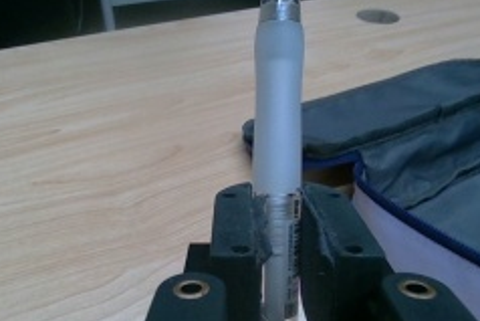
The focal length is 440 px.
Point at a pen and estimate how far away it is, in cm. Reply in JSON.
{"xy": [279, 43], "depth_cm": 11.4}
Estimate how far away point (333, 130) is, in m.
0.274
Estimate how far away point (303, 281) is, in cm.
9.6
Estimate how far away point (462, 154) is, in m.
0.278
